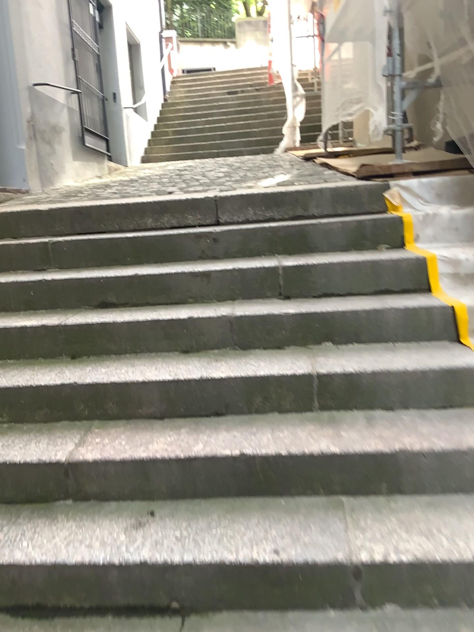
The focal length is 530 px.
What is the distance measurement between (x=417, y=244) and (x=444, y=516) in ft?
4.65

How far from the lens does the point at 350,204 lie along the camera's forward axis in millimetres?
2947

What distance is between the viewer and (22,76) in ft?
14.7

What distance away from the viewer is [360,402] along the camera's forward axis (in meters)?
1.94

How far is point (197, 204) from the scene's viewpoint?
9.87 feet

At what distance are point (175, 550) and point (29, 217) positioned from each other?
2241 mm

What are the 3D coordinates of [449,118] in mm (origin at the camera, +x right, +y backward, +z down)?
(1119, -2756, -999)

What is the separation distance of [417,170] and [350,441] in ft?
6.64

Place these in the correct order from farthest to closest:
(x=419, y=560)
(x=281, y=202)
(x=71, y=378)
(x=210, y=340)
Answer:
(x=281, y=202), (x=210, y=340), (x=71, y=378), (x=419, y=560)

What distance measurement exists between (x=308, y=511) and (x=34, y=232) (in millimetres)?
2249

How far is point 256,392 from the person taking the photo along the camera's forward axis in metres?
1.98

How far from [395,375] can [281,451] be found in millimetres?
558

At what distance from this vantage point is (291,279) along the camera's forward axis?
2510mm

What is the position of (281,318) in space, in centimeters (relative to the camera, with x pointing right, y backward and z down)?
(20, -225, 4)

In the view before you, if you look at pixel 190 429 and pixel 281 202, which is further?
pixel 281 202

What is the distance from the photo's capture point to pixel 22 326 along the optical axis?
2.44m

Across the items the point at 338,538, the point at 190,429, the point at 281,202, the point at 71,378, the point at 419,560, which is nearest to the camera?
the point at 419,560

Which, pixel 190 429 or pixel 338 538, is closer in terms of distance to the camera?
pixel 338 538

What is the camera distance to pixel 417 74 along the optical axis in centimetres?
292

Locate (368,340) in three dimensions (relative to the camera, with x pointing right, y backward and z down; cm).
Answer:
(55, -220, 13)

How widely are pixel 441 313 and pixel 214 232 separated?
1312 millimetres

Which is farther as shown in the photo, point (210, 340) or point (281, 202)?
point (281, 202)

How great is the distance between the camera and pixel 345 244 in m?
2.73
